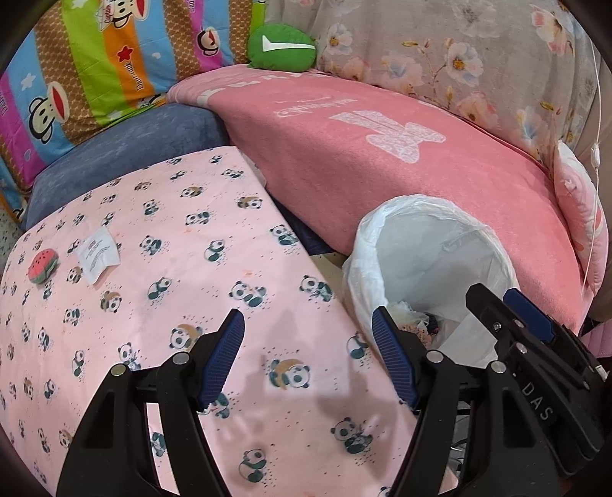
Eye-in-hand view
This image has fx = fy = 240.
How far is the point at (152, 278) from where the picture was taken (cm)? A rough figure will do. 23 cm
So which is further, the point at (192, 65) or the point at (434, 379)? The point at (192, 65)
Does the point at (326, 74) appear closer to the camera than the point at (184, 89) in this picture? No
